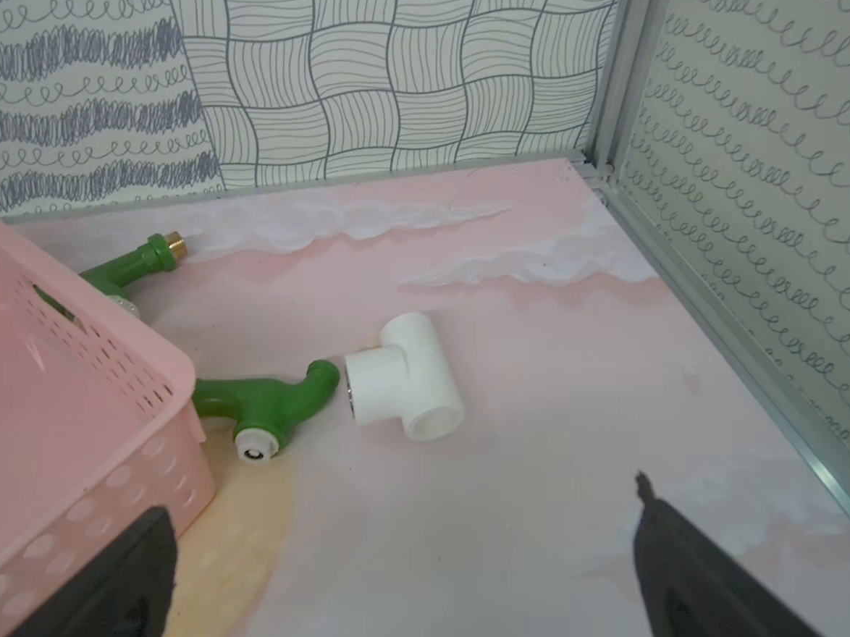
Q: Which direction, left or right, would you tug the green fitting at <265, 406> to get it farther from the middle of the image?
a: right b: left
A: b: left
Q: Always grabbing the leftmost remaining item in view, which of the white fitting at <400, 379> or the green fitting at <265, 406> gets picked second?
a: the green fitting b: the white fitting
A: b: the white fitting
